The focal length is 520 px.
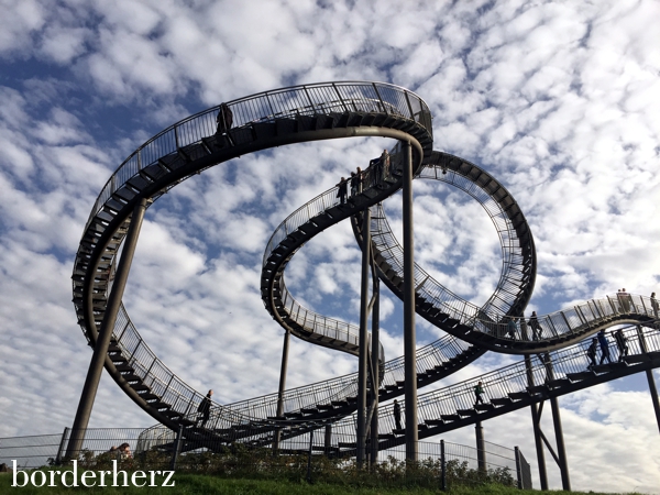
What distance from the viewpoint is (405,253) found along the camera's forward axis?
16.4m

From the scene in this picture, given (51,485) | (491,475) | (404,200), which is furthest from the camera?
(404,200)

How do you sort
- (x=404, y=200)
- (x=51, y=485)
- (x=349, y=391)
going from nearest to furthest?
(x=51, y=485)
(x=404, y=200)
(x=349, y=391)

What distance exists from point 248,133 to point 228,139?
2.08 ft

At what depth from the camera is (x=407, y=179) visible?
17.7 metres

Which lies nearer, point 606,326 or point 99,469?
point 99,469

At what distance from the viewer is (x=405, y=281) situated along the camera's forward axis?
15828 millimetres

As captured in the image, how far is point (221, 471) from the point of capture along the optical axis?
12.0 metres

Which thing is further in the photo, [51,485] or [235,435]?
[235,435]

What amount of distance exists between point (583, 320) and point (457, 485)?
12705mm

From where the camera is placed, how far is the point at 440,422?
18578 millimetres

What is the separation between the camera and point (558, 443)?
69.2ft

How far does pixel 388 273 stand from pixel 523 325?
5.92m

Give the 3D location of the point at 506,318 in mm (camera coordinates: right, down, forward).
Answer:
(7795, 3133, 22906)

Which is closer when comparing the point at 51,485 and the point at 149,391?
the point at 51,485

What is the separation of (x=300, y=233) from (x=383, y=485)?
1092 centimetres

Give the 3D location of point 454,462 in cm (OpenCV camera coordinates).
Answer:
(295, 509, 1227)

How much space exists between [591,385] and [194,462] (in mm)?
13466

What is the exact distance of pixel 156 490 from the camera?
404 inches

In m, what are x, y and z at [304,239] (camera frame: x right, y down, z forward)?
(-1.02, -0.32, 20.38)

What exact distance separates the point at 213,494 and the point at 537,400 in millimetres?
12240

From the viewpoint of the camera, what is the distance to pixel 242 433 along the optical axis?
750 inches

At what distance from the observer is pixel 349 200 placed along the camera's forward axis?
19188 millimetres
